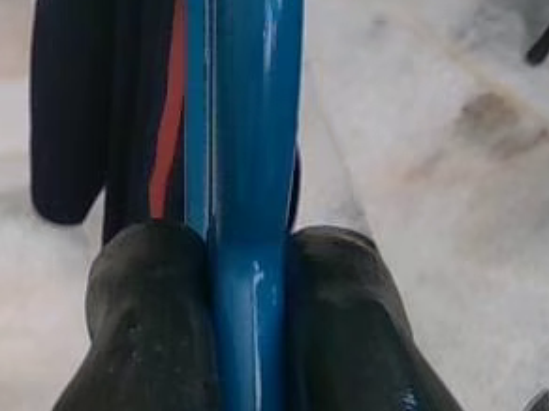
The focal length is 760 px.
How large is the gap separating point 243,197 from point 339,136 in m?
0.881

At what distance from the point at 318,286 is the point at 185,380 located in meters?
0.020

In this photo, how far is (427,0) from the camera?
1.061 metres

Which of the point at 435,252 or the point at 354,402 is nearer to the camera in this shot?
the point at 354,402

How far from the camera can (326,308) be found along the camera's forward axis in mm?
74

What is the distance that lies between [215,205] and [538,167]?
94.9 centimetres

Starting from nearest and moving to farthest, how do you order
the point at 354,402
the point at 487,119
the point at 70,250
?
the point at 354,402 → the point at 70,250 → the point at 487,119

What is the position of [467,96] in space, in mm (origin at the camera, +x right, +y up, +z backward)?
(241, 138, -1001)

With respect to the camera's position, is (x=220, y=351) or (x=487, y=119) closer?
(x=220, y=351)

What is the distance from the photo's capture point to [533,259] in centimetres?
91.5

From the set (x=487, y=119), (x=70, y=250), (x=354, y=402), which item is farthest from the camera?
(x=487, y=119)

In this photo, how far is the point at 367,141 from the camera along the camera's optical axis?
3.123ft

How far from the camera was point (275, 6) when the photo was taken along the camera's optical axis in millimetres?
77

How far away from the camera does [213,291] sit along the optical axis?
0.257 ft

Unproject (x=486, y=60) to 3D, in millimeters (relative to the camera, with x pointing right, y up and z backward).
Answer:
(272, 188, -1030)

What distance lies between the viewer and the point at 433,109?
3.233ft

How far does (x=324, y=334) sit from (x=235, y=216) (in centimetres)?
1.6

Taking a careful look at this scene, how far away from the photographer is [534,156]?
97.8cm

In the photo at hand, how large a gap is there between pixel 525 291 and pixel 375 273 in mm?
862

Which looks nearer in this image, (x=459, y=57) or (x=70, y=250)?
(x=70, y=250)

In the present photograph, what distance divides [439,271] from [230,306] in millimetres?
837

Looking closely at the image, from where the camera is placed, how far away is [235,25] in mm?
77

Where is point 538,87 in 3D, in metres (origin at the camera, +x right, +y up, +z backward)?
(0.336, 0.152, -1.024)
